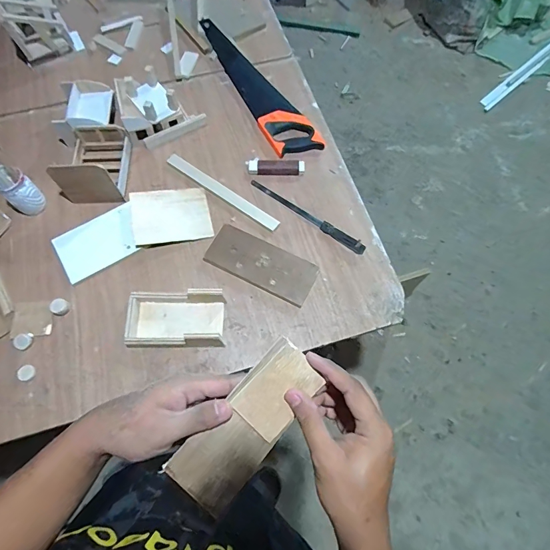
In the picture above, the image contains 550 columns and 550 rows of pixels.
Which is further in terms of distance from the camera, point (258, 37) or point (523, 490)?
point (523, 490)

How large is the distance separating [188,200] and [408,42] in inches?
77.93

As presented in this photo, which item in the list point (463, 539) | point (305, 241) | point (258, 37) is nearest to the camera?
point (305, 241)

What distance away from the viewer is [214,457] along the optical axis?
1.066 feet

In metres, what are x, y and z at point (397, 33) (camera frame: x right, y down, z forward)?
(0.713, -1.400, 2.156)

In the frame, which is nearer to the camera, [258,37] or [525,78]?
[258,37]

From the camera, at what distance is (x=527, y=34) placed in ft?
6.967

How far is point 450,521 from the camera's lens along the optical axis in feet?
4.039

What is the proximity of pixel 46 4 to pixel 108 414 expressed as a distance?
1.190 meters

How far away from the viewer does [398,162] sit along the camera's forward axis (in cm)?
180.2

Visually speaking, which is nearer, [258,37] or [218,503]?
[218,503]

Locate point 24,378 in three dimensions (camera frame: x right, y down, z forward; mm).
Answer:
(-461, 190, 684)

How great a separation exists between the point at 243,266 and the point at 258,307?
9.1 centimetres

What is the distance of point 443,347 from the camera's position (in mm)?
1470

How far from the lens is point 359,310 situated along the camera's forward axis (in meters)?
0.755

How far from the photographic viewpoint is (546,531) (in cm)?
121.5

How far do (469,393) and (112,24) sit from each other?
1701 millimetres

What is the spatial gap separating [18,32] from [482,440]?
1.850 metres

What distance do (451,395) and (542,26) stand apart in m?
2.171

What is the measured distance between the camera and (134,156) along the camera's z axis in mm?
884

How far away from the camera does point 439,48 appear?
207.5 cm

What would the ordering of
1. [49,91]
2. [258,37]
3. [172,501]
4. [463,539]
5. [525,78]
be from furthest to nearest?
[525,78] > [463,539] > [258,37] > [49,91] > [172,501]

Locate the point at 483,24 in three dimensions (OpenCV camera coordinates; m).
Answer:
(1.133, -1.357, 2.017)
